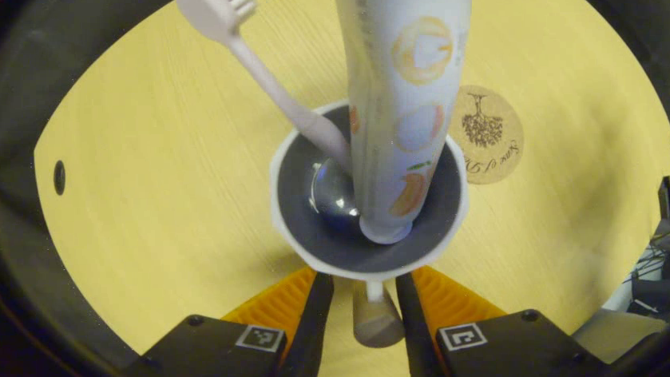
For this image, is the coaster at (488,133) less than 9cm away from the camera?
no

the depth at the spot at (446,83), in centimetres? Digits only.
5.8

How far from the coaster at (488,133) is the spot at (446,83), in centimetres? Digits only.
21.4

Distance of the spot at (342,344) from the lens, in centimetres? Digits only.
22.7

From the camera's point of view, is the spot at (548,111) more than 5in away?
yes

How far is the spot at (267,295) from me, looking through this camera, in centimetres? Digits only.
11.6

